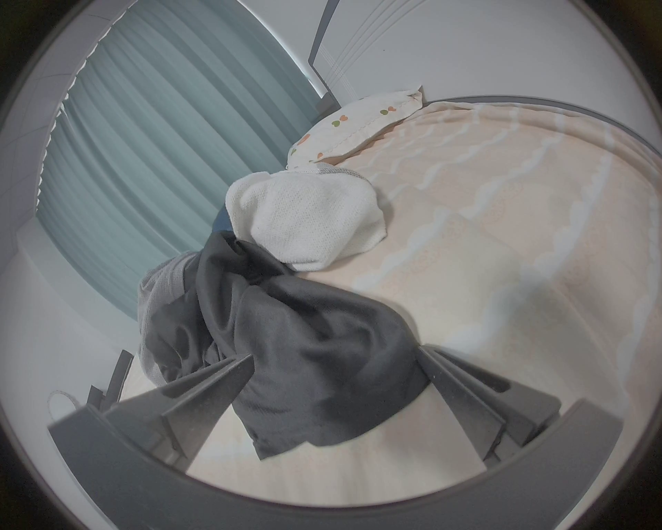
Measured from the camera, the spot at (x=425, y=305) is 0.100 metres away.
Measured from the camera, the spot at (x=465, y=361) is 0.067 metres away.
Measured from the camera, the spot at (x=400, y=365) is 0.082 metres away.
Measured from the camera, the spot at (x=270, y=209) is 0.154 metres away.
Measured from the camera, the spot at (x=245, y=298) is 0.133 metres away.
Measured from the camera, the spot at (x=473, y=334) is 0.073 metres away.
